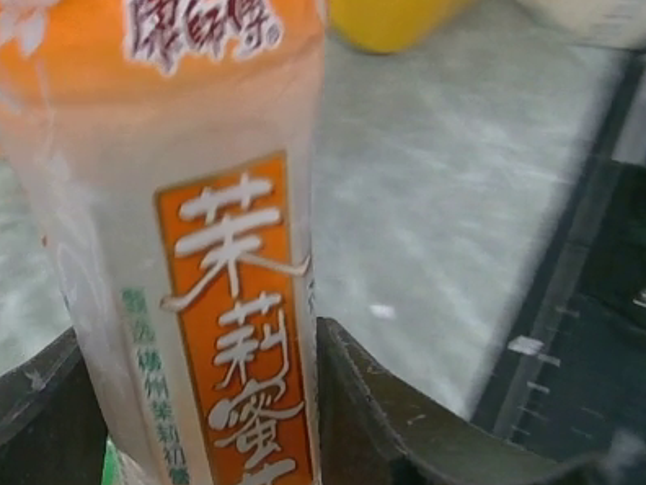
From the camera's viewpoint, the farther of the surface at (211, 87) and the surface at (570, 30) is the surface at (570, 30).
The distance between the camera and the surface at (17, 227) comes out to 360 mm.
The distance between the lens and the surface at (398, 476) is 67 mm.
